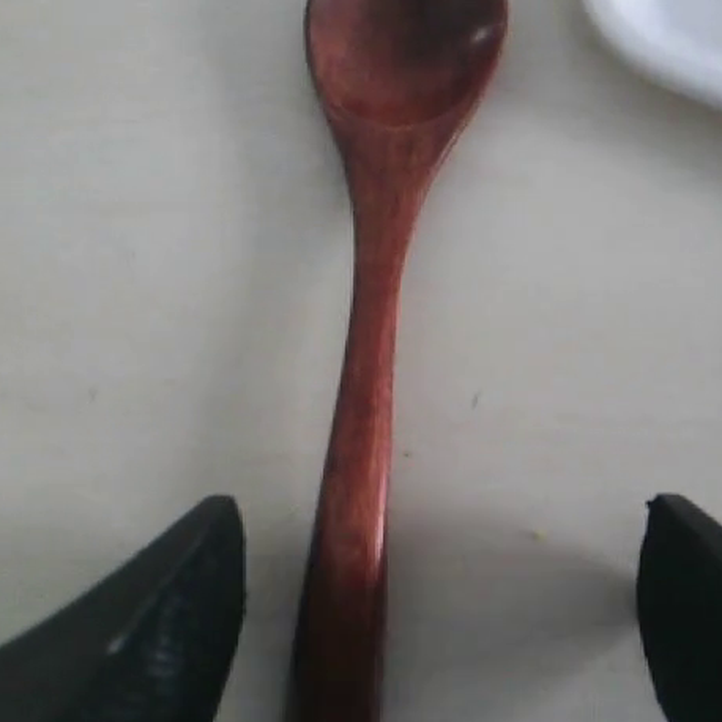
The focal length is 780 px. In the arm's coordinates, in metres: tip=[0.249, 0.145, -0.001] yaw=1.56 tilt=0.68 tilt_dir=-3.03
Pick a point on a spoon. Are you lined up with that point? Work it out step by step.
Spoon: pixel (401, 70)
Going straight down, the gripper lands at: (452, 557)
Gap right in the picture ≈ -0.010 m
Gap up in the picture ≈ 0.094 m
Picture right, in the arm's axes = (cos(yaw), sin(yaw)) = (cos(1.56), sin(1.56)) = (0.011, 1.000)
Picture up, in the arm's axes = (-sin(yaw), cos(yaw)) = (-1.000, 0.011)
Move = gap right × picture right + gap up × picture up = -0.010 × (0.011, 1.000) + 0.094 × (-1.000, 0.011) = (-0.094, -0.009) m
Target = tip + move = (0.249, 0.145) + (-0.094, -0.009) = (0.155, 0.136) m
Length of the move = √((-0.094)² + (-0.009)²) = 0.094 m
Lined up (within 0.02 m)? 0.094 ≥ 0.02, so no
